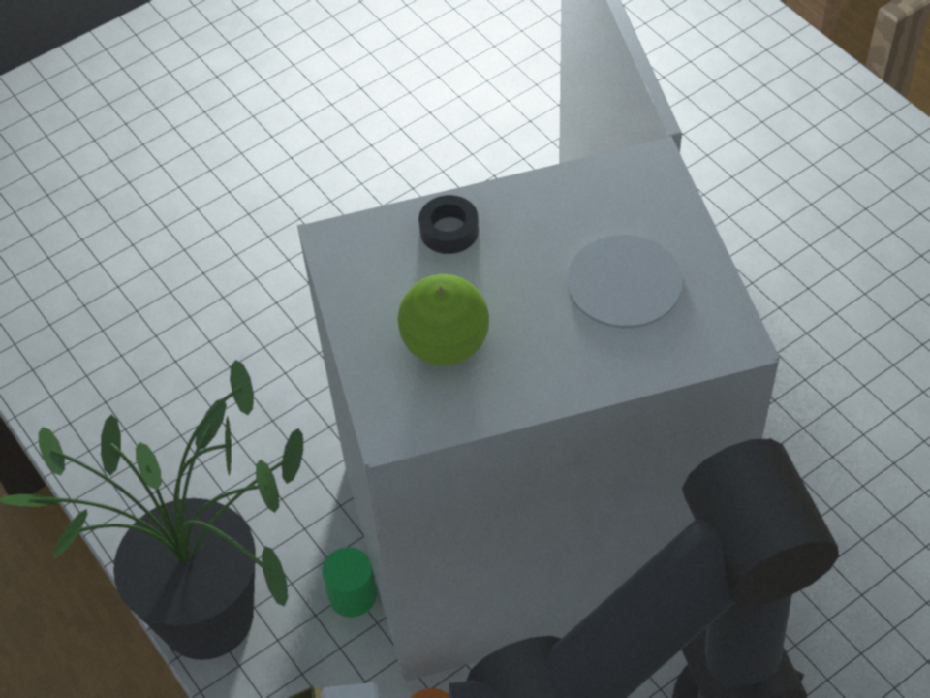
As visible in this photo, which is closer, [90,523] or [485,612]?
[485,612]

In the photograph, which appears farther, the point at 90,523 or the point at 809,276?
the point at 809,276

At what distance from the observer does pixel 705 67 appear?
2.129 meters

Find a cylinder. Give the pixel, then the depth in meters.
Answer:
(349, 582), 1.633 meters

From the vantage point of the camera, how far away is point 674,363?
4.352 feet

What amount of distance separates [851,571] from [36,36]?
51.50 inches

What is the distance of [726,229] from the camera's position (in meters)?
1.964

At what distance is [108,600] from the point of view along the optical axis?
8.940 feet

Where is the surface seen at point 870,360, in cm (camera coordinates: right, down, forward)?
(47.8, 1.3, 184.0)

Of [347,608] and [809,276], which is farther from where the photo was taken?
[809,276]

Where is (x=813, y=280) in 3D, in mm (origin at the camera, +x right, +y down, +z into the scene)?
(426, -84, 1911)

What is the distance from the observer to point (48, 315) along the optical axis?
1.928 meters

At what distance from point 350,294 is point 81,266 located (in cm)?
70.4

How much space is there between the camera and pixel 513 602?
155.2 centimetres

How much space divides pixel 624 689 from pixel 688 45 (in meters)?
1.156

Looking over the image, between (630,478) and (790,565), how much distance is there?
0.759 ft

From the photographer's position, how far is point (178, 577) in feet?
5.139

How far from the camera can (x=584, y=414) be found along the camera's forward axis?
1.304 meters
